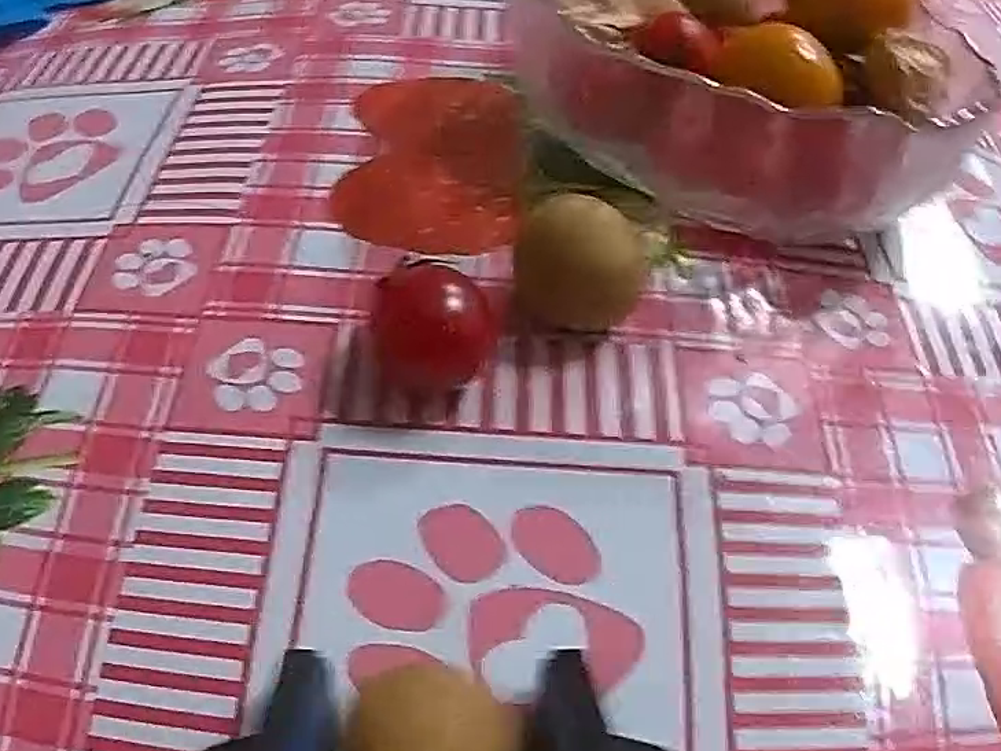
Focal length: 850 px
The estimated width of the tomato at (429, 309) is 2.2 cm.
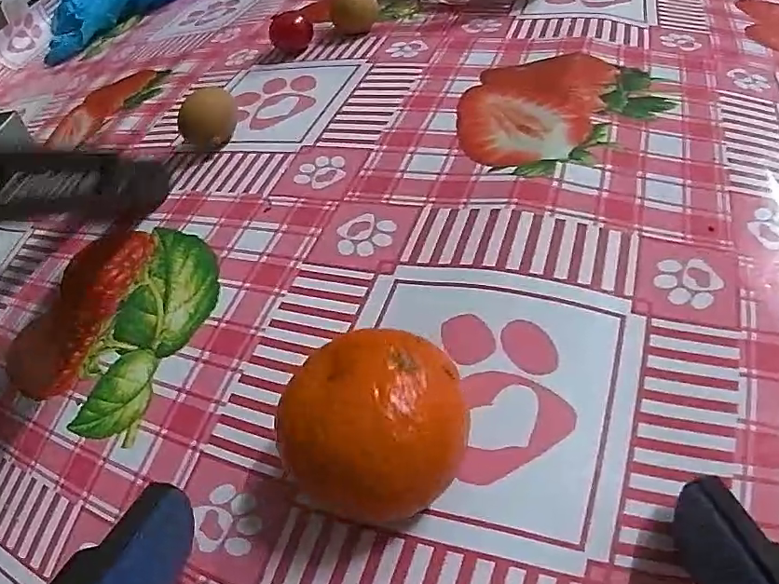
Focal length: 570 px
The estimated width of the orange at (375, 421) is 3.6 cm.
